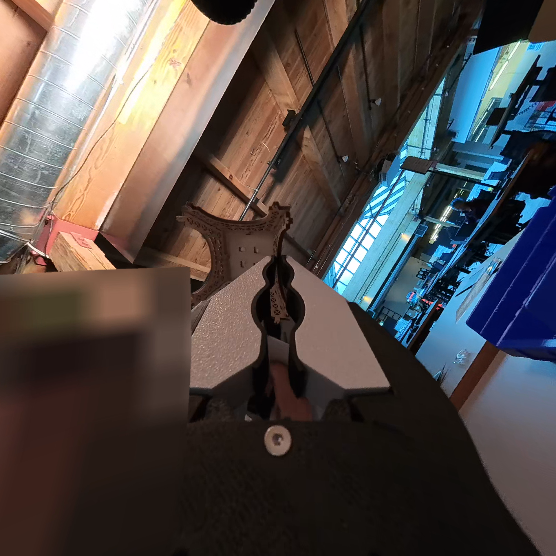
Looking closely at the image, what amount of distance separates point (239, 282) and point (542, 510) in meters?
0.373

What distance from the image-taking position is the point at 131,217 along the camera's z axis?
160.6 cm

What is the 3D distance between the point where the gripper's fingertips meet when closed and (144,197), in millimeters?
1777

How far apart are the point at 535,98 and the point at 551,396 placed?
483.2 cm

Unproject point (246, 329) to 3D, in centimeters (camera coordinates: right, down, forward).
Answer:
(-1.1, 1.8, 8.1)

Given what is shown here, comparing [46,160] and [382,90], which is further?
[382,90]

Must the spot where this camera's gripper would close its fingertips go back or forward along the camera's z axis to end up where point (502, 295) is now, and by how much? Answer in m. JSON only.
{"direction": "forward", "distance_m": 0.252}

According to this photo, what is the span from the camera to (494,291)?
0.412 meters

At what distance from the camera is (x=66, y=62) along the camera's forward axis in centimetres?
110.7

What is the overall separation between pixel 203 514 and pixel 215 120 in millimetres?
3153

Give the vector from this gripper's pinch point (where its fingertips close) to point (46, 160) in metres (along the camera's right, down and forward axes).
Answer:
(-1.181, -0.585, 1.037)

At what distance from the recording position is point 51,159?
1209mm

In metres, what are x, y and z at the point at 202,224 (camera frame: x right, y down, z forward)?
(-0.049, -0.035, 0.153)

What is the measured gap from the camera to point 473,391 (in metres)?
0.514

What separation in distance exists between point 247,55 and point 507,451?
347.2cm

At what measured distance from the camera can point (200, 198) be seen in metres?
2.897

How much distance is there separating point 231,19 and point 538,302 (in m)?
1.232

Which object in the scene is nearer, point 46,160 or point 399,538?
point 399,538

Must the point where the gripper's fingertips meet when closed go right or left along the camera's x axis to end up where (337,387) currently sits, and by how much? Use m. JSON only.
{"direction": "right", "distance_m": 0.016}

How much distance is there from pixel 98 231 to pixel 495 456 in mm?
2224

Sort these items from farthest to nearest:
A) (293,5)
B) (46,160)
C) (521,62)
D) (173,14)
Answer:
1. (521,62)
2. (293,5)
3. (173,14)
4. (46,160)

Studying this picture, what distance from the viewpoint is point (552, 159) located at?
2450mm

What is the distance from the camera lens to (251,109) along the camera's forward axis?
283.3cm

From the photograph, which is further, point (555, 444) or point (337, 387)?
point (555, 444)

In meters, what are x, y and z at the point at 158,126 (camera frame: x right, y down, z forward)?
(-0.868, -1.102, 1.699)

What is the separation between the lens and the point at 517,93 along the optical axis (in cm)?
354.1

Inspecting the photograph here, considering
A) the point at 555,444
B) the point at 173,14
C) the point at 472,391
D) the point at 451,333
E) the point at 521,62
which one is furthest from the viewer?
the point at 521,62
